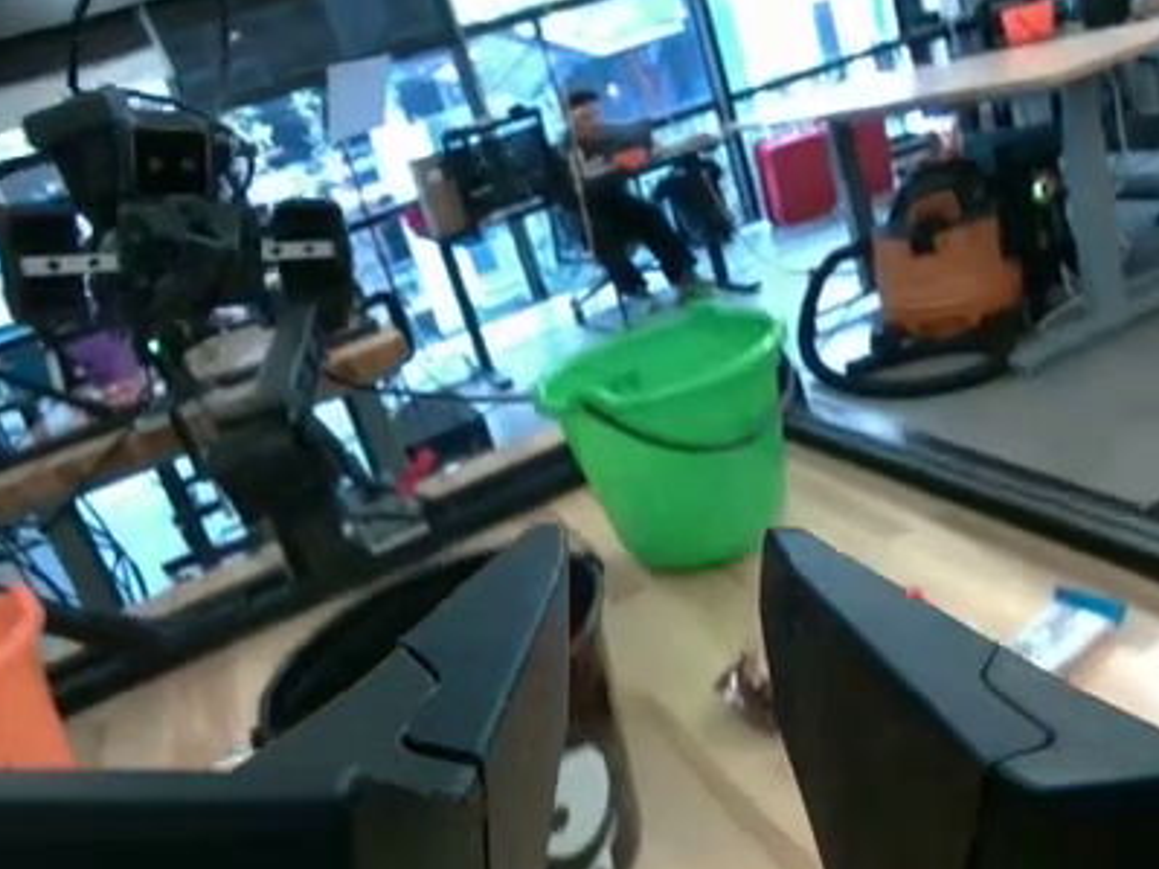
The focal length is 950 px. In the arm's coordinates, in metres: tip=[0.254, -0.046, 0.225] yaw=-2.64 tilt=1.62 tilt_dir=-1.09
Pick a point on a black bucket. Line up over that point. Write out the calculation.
Black bucket: at (594, 841)
Going straight down, the gripper lands: below the picture
Offset right in the picture ≈ -0.072 m
Offset up in the picture ≈ 0.203 m
Picture right, in the arm's axes = (cos(yaw), sin(yaw)) = (cos(-2.64), sin(-2.64)) = (-0.877, -0.481)
Picture up, in the arm's axes = (-sin(yaw), cos(yaw)) = (0.481, -0.877)
Move = offset right × picture right + offset up × picture up = -0.072 × (-0.877, -0.481) + 0.203 × (0.481, -0.877) = (0.161, -0.143) m
New position = tip + move = (0.254, -0.046) + (0.161, -0.143) = (0.415, -0.189) m
Length of the move = √(0.161² + (-0.143)²) = 0.215 m
Lined up already (within 0.02 m)? 0.215 ≥ 0.02, so no
